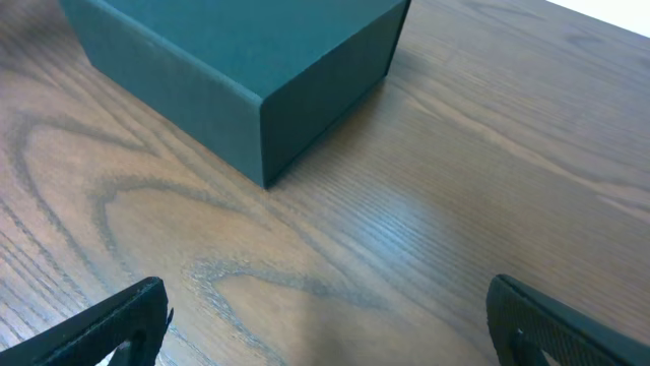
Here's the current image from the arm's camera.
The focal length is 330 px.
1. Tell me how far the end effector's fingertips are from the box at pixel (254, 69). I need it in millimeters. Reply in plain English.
That's about 136 millimeters.
